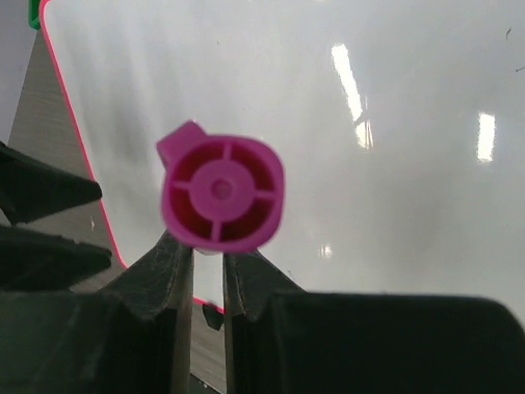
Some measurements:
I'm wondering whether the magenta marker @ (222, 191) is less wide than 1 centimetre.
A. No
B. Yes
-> A
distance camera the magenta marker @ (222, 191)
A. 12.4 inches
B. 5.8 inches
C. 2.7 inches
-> C
